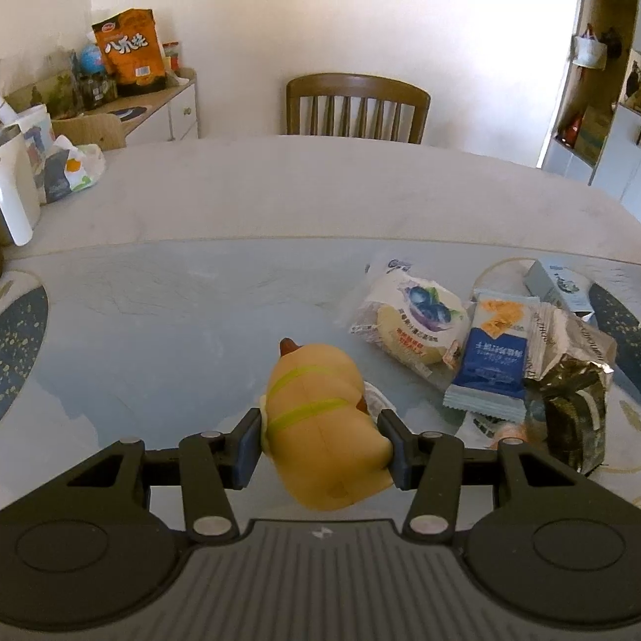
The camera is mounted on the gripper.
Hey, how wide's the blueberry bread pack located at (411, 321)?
5.9 centimeters
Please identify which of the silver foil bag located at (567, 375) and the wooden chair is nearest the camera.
The silver foil bag
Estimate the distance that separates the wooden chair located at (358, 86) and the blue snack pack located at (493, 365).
108.6 centimeters
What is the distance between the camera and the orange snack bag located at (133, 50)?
66.6 centimeters
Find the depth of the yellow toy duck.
12.1 centimeters
